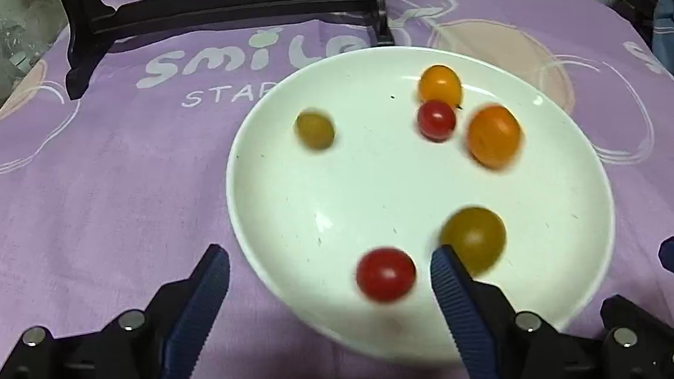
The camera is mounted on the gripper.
Looking at the blurred orange mandarin and the blurred small yellow-brown fruit located at (314, 129), which would be longer if you measured them in real life?
the blurred orange mandarin
would the white plate located at (553, 311) travel farther from the camera or closer to it on its way to the blurred small yellow-brown fruit located at (314, 129)?
farther
Which direction, right or left, gets the blurred small yellow-brown fruit located at (314, 129) over to the white plate located at (553, 311)?
right
As the frame is displayed, does the yellow-green tomato located at (473, 239) sit down or up from the blurred orange mandarin?
down
Would getting the yellow-green tomato located at (473, 239) to the small orange tomato located at (440, 83) involve moving it closer to the camera or farther from the camera?
farther
Considering only horizontal position, should the small orange tomato located at (440, 83) be moved right or left to be centred in the frame?
left
Given the location of the white plate located at (553, 311), what camera-frame translation (left/right, up/down, forward/back) would bring the blurred orange mandarin located at (494, 136) to it?
6 millimeters right; 94 millimeters down; 75 millimeters back
